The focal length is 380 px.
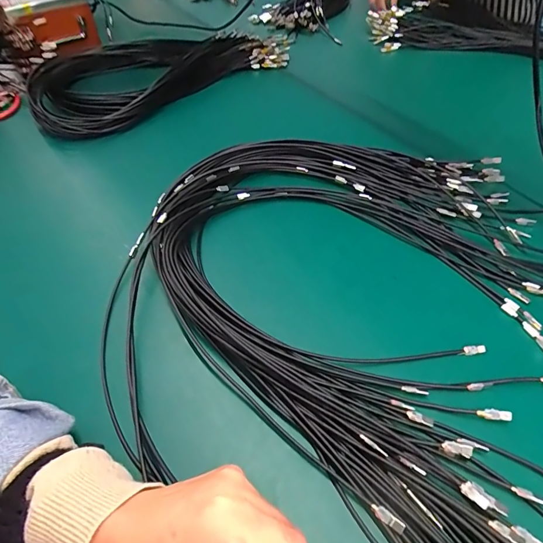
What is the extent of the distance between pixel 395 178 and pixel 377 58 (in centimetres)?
46.7

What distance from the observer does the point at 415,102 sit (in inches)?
34.57

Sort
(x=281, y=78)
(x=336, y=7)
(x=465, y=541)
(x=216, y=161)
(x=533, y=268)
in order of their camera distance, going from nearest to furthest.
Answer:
(x=465, y=541) < (x=533, y=268) < (x=216, y=161) < (x=281, y=78) < (x=336, y=7)

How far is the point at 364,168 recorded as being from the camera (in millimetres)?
558

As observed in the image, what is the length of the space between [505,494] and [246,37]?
84.7 centimetres

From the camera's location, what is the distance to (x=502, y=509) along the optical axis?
0.953 ft

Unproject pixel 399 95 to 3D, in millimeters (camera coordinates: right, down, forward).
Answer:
(294, -402, 875)

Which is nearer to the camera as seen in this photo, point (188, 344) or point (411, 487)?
point (411, 487)

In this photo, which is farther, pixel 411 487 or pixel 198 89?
pixel 198 89

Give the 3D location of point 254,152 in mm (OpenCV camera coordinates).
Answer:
(-24, -172, 551)

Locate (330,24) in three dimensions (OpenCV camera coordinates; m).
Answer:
(0.142, -0.590, 0.913)

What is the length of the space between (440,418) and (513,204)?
13.09 inches

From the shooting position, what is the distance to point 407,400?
1.141ft

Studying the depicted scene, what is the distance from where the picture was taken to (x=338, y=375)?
35.9cm

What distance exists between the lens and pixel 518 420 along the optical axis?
1.104 feet

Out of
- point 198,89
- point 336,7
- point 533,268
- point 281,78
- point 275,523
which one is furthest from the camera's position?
point 336,7

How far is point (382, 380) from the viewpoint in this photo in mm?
359

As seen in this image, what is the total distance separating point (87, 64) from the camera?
2.155 feet

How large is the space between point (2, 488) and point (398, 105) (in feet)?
3.113

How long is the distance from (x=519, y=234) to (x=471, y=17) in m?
0.846

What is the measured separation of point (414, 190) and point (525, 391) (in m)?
0.289

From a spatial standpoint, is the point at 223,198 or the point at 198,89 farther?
the point at 198,89

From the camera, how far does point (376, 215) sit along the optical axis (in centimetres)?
49.4
